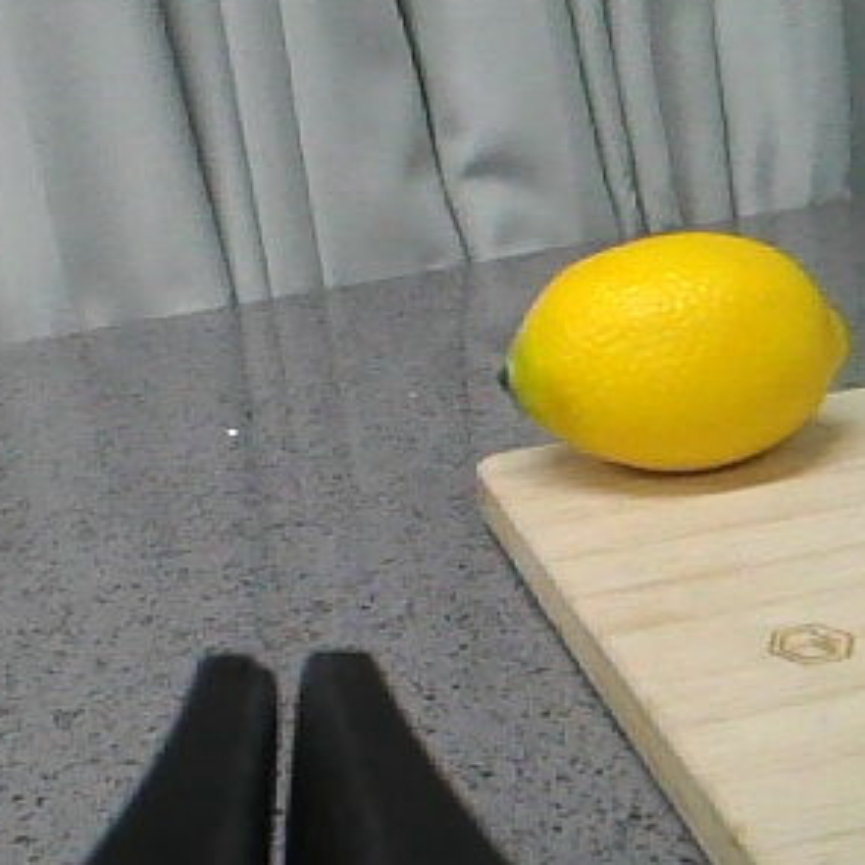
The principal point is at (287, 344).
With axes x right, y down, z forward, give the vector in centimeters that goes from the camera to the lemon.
10.0, 0.2, 37.3
